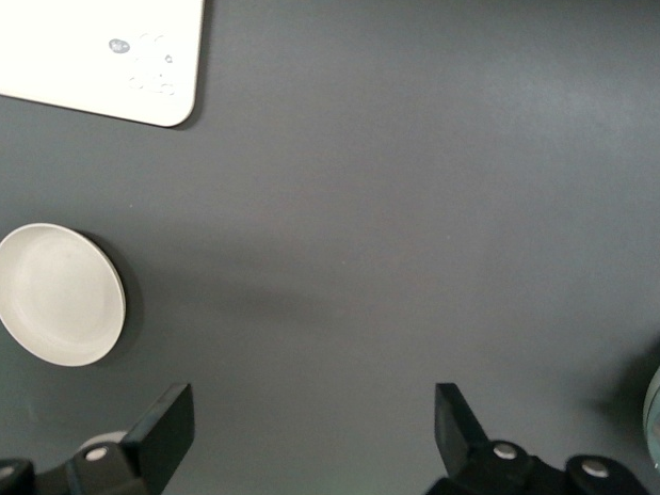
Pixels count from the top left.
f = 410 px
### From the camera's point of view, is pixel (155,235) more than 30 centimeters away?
Yes.

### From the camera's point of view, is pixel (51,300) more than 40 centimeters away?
Yes.

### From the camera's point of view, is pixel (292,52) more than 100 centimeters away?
No.

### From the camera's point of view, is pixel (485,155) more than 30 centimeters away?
Yes.

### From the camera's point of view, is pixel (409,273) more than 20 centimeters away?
Yes.

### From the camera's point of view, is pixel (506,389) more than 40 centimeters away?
Yes.

